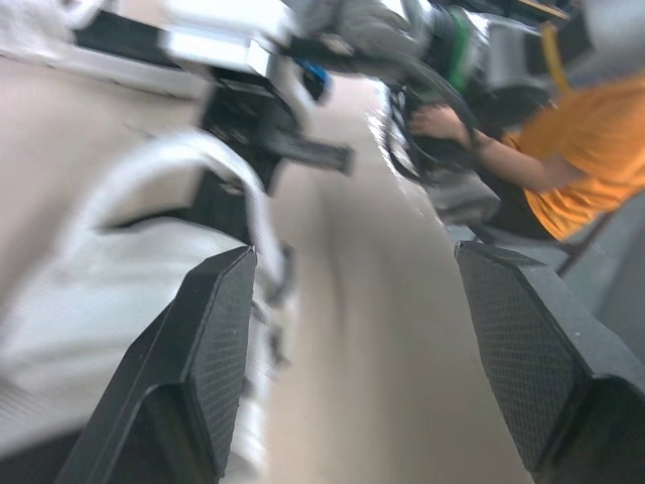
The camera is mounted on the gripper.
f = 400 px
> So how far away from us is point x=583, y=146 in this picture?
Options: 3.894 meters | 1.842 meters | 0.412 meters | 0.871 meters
0.871 meters
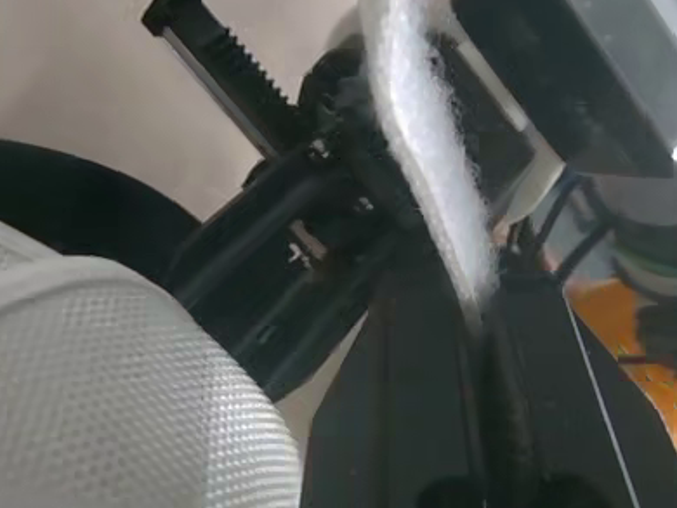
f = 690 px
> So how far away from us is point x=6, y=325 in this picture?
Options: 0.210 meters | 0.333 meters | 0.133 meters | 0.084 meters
0.084 meters
